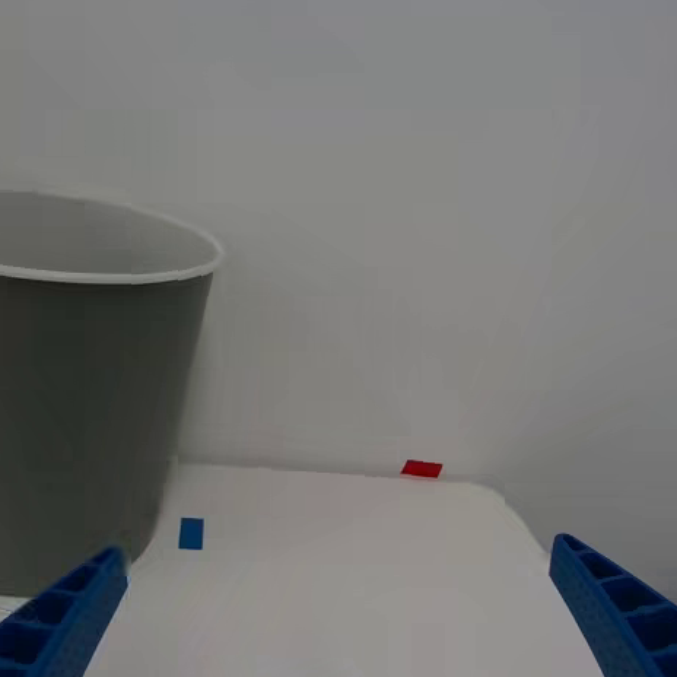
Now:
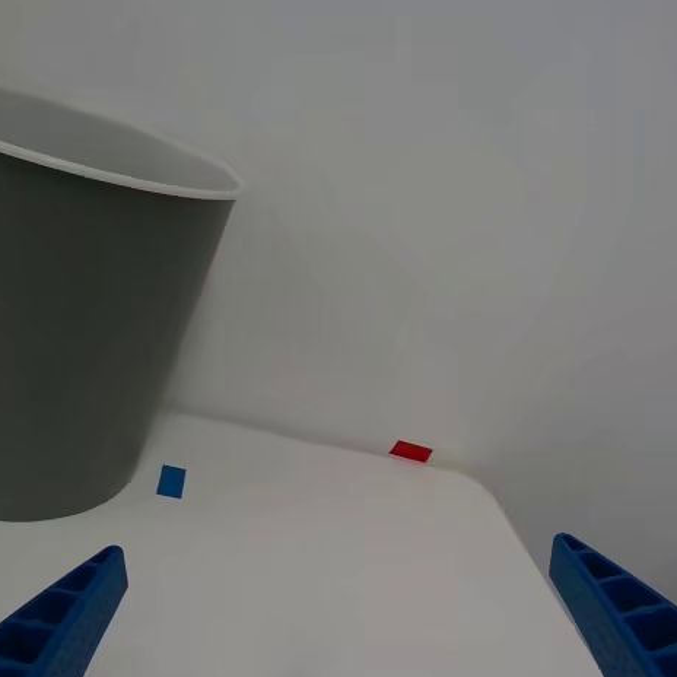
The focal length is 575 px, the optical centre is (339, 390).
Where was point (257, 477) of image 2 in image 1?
[274, 517]
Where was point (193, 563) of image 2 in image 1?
[221, 612]
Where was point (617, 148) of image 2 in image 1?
[579, 159]
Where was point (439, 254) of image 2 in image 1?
[421, 281]
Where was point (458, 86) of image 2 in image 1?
[417, 125]
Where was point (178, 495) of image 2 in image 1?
[199, 546]
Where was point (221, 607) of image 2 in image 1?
[251, 652]
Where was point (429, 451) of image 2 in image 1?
[439, 467]
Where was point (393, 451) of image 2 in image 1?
[403, 471]
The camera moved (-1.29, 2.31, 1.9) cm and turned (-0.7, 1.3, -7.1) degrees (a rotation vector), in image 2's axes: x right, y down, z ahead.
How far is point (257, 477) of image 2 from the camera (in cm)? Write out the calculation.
In image 1: (274, 517)
Lens distortion: small
Without the rotation = (274, 517) rotated by (0.7, -1.3, 7.1) degrees = (246, 500)
Parallax in y = 500 - 477 = 23 px
Pixels from centre = 500 - 390 = 110 px
Depth = (focal length · move down - pixels from centre · move ahead) / parallax = (575 · 2.31 - 110 · 1.9) / 23 = (1328.25 - 209) / 23 = 1119.25 / 23 = 48.7 cm
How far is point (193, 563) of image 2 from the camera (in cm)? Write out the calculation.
In image 1: (221, 612)
Lens distortion: small
Without the rotation = (221, 612) rotated by (0.7, -1.3, 7.1) degrees = (182, 588)
Parallax in y = 588 - 563 = 25 px
Pixels from centre = 588 - 390 = 198 px
Depth = (focal length · move down - pixels from centre · move ahead) / parallax = (575 · 2.31 - 198 · 1.9) / 25 = (1328.25 - 376.2) / 25 = 952.05 / 25 = 38.1 cm
